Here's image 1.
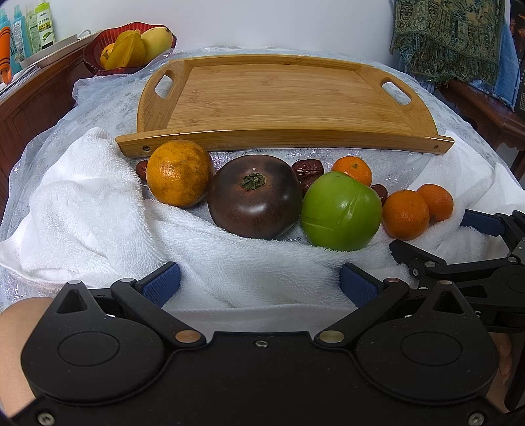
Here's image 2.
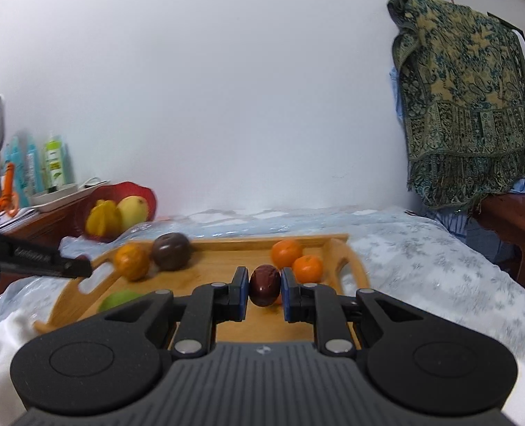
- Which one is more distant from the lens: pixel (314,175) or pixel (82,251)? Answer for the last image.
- pixel (314,175)
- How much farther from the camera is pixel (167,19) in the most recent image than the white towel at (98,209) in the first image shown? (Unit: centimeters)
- 46.3 centimeters
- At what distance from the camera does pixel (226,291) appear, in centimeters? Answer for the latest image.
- 10.2 centimeters
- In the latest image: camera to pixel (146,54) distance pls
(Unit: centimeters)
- 63.9 centimeters
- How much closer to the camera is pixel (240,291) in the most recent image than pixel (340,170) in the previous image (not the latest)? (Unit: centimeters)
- 9.3 centimeters
